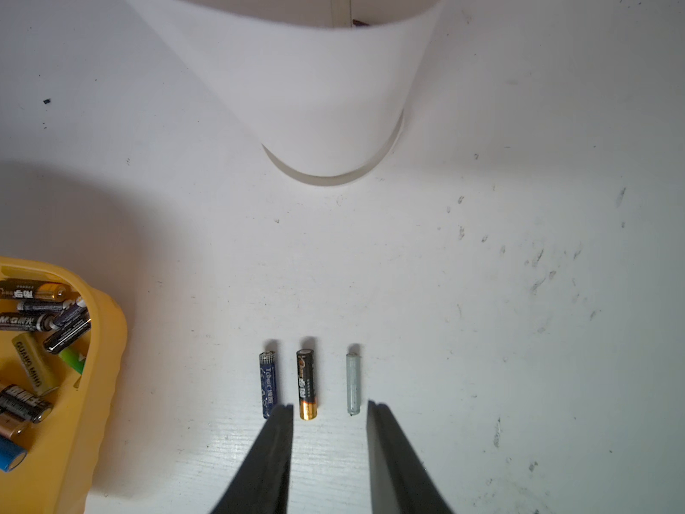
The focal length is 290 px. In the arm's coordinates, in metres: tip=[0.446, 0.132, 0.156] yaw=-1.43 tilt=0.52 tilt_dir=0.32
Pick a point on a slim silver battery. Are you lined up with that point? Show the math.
Slim silver battery: at (353, 359)
Spot straight below the gripper: (344, 330)
Offset right in the image: about 0.007 m
Offset up in the image: about -0.019 m
Image right, in the arm's axes = (cos(yaw), sin(yaw)) = (cos(-1.43), sin(-1.43)) = (0.140, -0.990)
Image up, in the arm's axes = (-sin(yaw), cos(yaw)) = (0.990, 0.140)
Move = offset right * image right + offset up * image up = 0.007 * (0.140, -0.990) + (-0.019) * (0.990, 0.140) = (-0.018, -0.010) m
Target = tip + move = (0.446, 0.132) + (-0.018, -0.010) = (0.428, 0.122) m
Distance to move = sqrt((-0.018)^2 + (-0.010)^2) = 0.021 m
Lined up (within 0.02 m)? 0.021 >= 0.02, so no
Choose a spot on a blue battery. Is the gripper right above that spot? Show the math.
Blue battery: at (267, 357)
Spot straight below the gripper: (344, 330)
Offset right in the image: about -0.062 m
Offset up in the image: about -0.019 m
Image right, in the arm's axes = (cos(yaw), sin(yaw)) = (cos(-1.43), sin(-1.43)) = (0.140, -0.990)
Image up, in the arm's axes = (-sin(yaw), cos(yaw)) = (0.990, 0.140)
Move = offset right * image right + offset up * image up = -0.062 * (0.140, -0.990) + (-0.019) * (0.990, 0.140) = (-0.027, 0.059) m
Target = tip + move = (0.446, 0.132) + (-0.027, 0.059) = (0.419, 0.191) m
Distance to move = sqrt((-0.027)^2 + 0.059^2) = 0.065 m
Lined up (within 0.02 m)? 0.065 >= 0.02, so no
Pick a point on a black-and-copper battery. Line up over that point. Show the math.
Black-and-copper battery: at (307, 398)
Spot straight below the gripper: (344, 330)
Offset right in the image: about -0.029 m
Offset up in the image: about -0.048 m
Image right, in the arm's axes = (cos(yaw), sin(yaw)) = (cos(-1.43), sin(-1.43)) = (0.140, -0.990)
Image up, in the arm's axes = (-sin(yaw), cos(yaw)) = (0.990, 0.140)
Move = offset right * image right + offset up * image up = -0.029 * (0.140, -0.990) + (-0.048) * (0.990, 0.140) = (-0.052, 0.022) m
Target = tip + move = (0.446, 0.132) + (-0.052, 0.022) = (0.394, 0.154) m
Distance to move = sqrt((-0.052)^2 + 0.022^2) = 0.056 m
Lined up before moving (within 0.02 m)? 0.056 >= 0.02, so no
